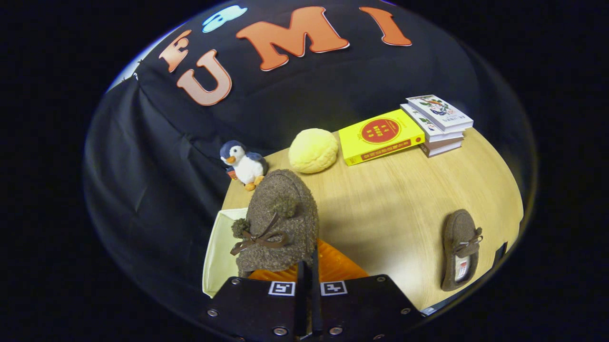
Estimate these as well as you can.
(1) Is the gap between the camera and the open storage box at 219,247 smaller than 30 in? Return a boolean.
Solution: True
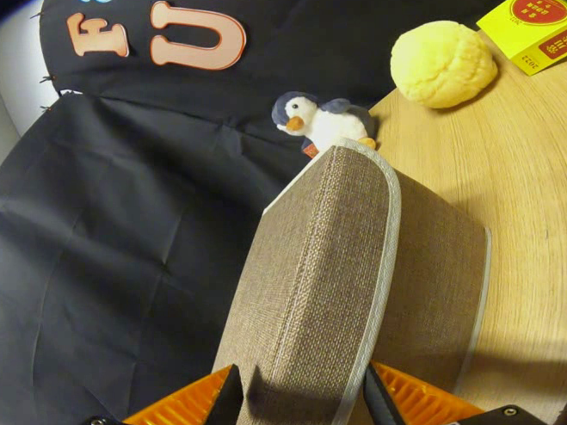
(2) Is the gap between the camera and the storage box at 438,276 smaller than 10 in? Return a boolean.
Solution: True
